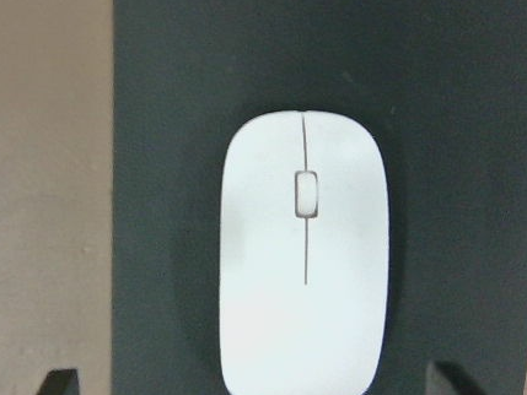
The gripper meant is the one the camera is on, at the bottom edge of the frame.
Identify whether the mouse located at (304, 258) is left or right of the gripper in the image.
right

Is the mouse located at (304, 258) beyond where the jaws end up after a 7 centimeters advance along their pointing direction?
no

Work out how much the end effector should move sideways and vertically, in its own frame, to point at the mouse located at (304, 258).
right by 2.1 centimeters, up by 2.4 centimeters

